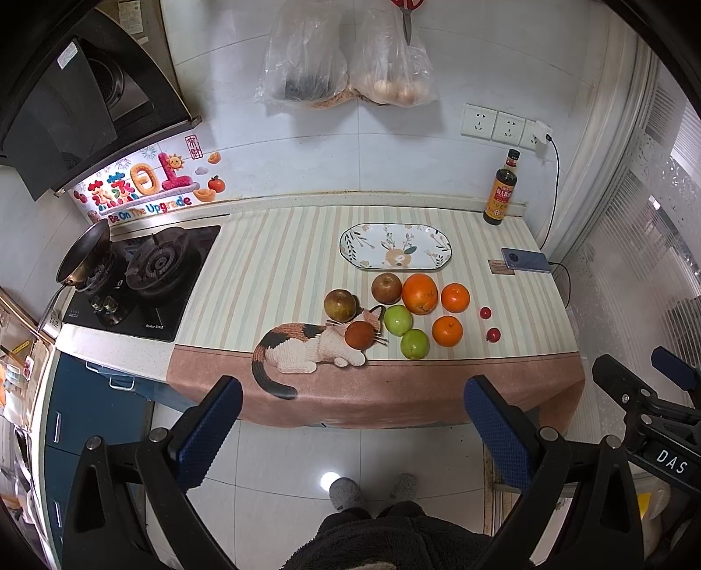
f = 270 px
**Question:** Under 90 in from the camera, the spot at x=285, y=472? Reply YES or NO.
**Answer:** YES

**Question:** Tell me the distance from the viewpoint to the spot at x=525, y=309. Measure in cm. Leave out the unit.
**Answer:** 56.0

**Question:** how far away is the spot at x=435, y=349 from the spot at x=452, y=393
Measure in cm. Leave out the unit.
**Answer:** 9.8

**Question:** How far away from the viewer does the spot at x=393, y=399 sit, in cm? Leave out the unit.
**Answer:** 47.0

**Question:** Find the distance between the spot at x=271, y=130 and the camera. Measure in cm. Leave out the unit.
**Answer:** 57.9

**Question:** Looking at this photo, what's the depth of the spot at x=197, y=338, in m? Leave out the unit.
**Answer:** 0.548

